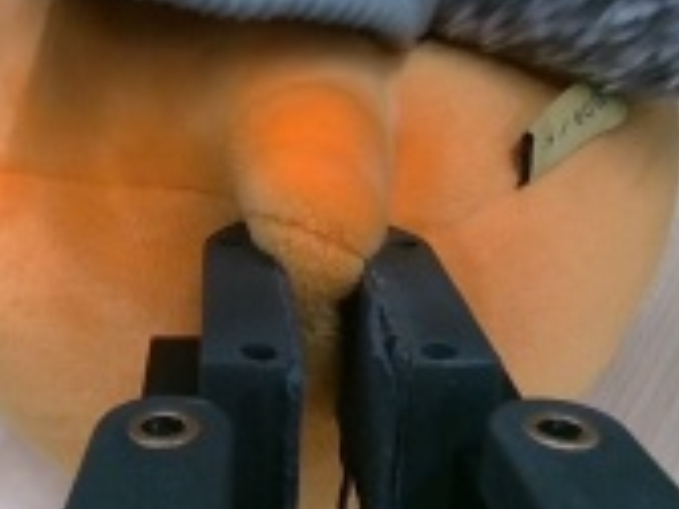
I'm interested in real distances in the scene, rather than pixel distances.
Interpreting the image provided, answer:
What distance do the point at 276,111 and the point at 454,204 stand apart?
0.03 metres

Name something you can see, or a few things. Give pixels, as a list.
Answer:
- plush [228, 191]

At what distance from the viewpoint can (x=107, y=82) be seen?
0.10 metres

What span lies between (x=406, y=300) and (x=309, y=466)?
1.07 inches

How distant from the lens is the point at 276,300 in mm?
86

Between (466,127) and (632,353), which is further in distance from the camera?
(632,353)

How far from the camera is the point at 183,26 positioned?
99 mm

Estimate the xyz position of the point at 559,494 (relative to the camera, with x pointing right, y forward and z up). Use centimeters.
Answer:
(1.6, 6.7, -1.8)

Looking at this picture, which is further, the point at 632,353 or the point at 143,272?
the point at 632,353

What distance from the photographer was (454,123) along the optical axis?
10.4 cm

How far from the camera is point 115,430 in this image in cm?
6.9

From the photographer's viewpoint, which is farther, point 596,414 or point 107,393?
point 107,393

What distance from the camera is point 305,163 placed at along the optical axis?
9.0 centimetres

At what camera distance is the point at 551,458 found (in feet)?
0.23

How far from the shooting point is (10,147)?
112 millimetres

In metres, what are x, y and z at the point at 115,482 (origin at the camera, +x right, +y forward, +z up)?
(-0.017, 0.064, -0.017)

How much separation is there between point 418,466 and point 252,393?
16 millimetres

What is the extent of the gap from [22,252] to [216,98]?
35 millimetres
